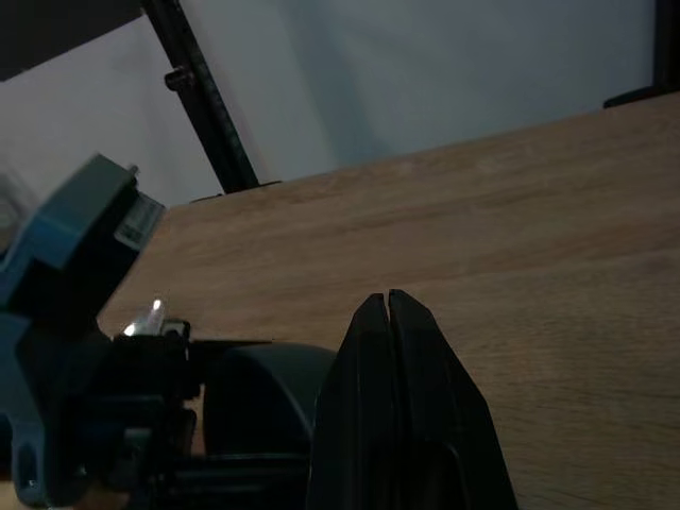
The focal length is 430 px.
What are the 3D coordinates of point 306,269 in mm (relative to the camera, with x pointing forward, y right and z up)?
(355, -28, -17)

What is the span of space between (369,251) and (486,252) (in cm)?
9.4

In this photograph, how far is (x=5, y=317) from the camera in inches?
4.48

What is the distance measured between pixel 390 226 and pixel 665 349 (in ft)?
0.707

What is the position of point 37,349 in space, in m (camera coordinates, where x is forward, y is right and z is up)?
(0.123, -0.088, -0.029)

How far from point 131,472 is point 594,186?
0.326m

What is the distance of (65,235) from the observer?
114mm

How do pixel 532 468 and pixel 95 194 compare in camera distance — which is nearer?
pixel 95 194

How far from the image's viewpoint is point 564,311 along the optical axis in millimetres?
221

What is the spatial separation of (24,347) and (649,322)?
246 mm

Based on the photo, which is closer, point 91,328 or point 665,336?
point 91,328

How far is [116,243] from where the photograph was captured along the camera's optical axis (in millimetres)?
132

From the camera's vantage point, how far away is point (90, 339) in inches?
5.45

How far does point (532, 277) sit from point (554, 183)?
118mm

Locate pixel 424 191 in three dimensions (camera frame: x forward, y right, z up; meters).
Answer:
(0.398, 0.078, 0.053)

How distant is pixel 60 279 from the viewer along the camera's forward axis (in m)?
0.122

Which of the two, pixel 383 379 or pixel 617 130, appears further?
pixel 617 130

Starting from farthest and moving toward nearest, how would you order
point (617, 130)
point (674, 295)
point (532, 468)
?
1. point (617, 130)
2. point (674, 295)
3. point (532, 468)

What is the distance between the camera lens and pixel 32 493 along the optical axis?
0.131 metres

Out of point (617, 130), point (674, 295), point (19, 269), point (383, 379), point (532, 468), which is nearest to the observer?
point (383, 379)

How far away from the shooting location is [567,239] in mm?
270

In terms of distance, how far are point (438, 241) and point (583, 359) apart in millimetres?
143

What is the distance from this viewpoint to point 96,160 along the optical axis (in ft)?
0.445
